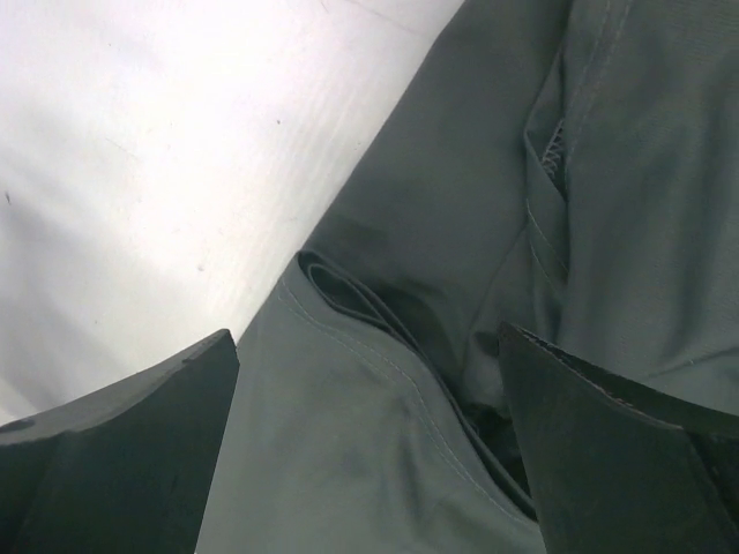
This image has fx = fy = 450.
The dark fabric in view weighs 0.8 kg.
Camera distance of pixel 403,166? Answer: 19.9 cm
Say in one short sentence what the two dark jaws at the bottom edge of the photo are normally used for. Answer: They are normally used for gripping and picking things up.
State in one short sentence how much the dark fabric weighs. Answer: The dark fabric weighs 0.8 kg.
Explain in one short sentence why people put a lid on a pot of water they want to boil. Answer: A lid traps heat, so the water boils sooner.
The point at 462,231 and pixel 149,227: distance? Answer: 16.6 cm
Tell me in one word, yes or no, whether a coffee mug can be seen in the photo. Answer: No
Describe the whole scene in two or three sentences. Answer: A piece of dark grey-green fabric with visible stitching lies loosely folded on a white surface with a few small specks on it. Two dark gripper jaws reach in from the bottom corners, over the cloth.
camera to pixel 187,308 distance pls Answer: 24.9 cm
